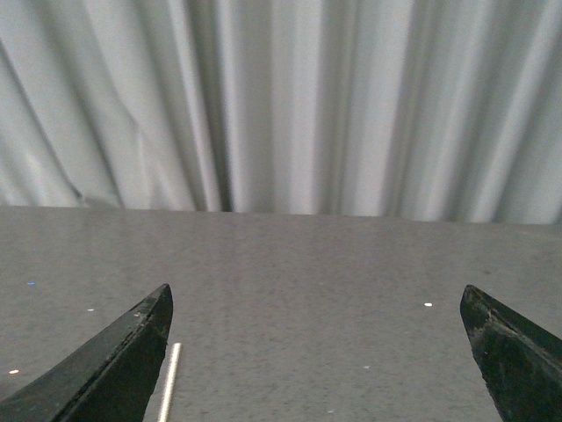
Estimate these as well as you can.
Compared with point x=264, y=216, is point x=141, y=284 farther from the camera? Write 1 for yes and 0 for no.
0
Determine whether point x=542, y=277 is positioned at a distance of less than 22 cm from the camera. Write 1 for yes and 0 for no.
0
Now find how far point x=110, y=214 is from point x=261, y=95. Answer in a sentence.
Point x=261, y=95 and point x=110, y=214 are 35.7 cm apart.
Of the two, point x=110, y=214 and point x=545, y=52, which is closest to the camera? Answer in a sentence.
In this photo, of point x=110, y=214 and point x=545, y=52, the one closer to the camera is point x=545, y=52.
